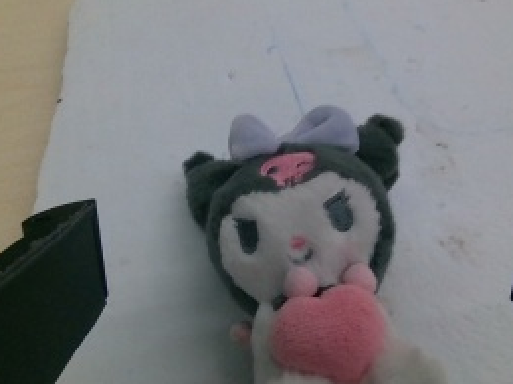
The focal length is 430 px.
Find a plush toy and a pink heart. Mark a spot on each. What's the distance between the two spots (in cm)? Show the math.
Plush toy: at (290, 206), depth ≈ 12.8 cm
Pink heart: at (327, 335), depth ≈ 10.4 cm
Gap across the image ≈ 3.2 cm
Depth gap = 12.8 − 10.4 = 2.4 cm
Straight-line distance = √(gap across the image² + depth gap²) = √(3.2² + 2.4²) = 4.0 cm
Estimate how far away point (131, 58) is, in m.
0.26
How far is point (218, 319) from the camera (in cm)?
16.4
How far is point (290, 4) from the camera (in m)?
0.29
